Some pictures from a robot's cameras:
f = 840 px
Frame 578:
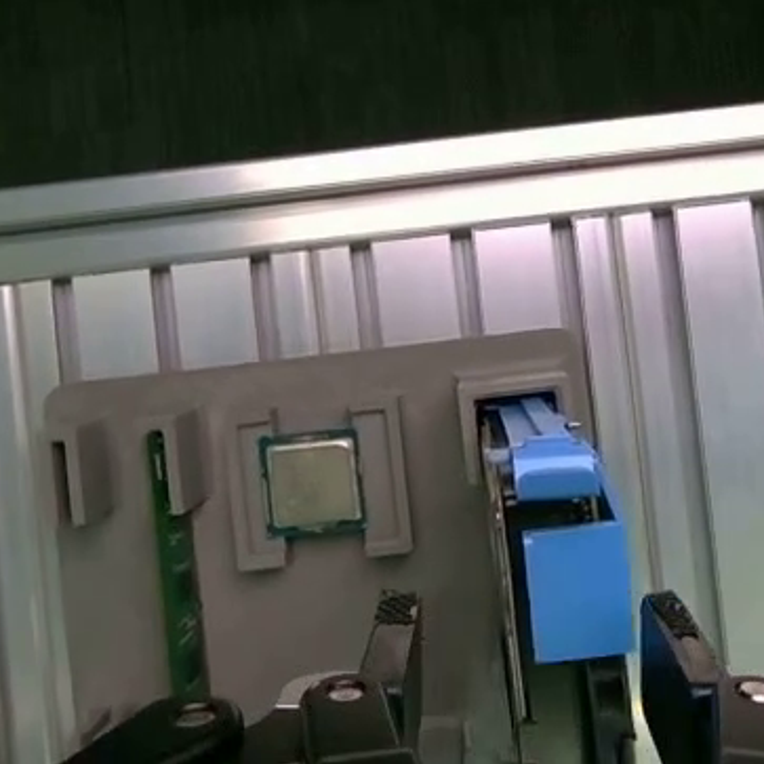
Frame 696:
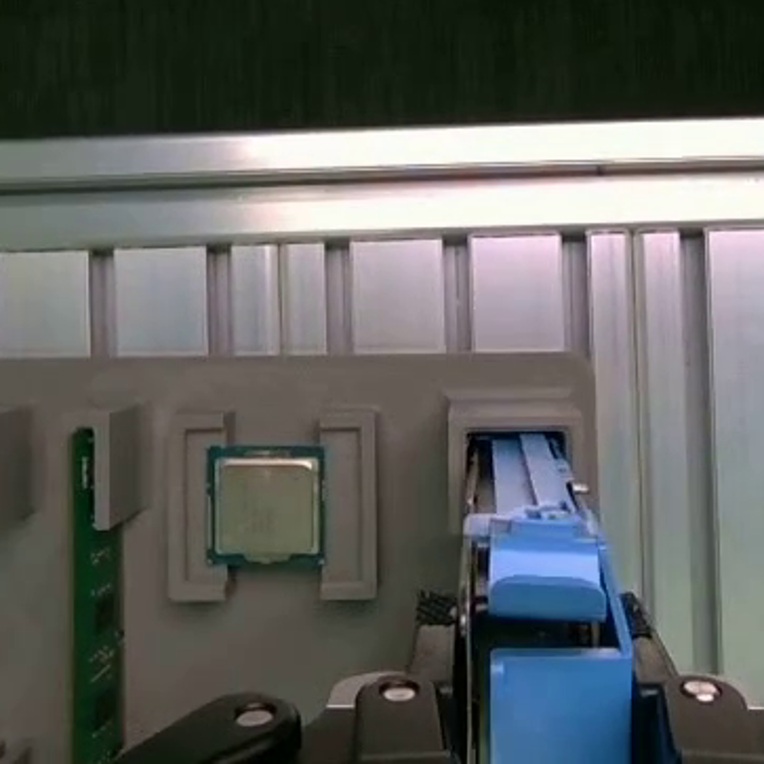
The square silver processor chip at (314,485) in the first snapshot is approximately 35 mm in width.
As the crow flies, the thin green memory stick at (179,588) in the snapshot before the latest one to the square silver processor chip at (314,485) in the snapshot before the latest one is 61 mm.
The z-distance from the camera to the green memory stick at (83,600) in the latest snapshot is 247 mm.
